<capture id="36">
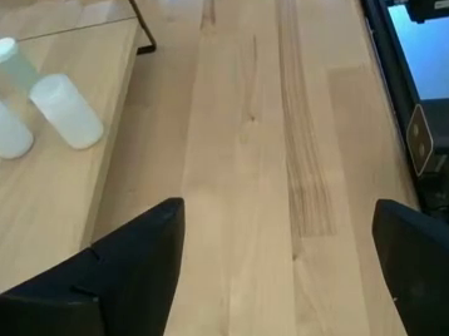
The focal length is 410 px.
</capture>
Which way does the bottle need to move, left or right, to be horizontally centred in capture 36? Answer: right
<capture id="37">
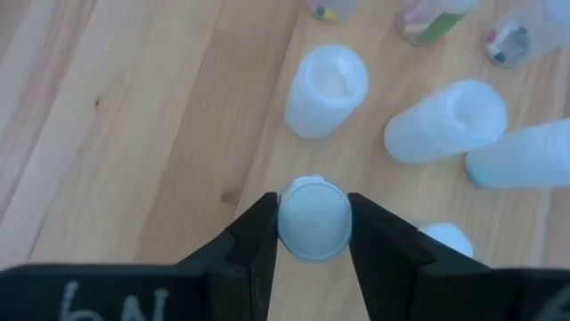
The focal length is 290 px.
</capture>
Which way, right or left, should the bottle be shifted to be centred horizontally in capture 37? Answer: left
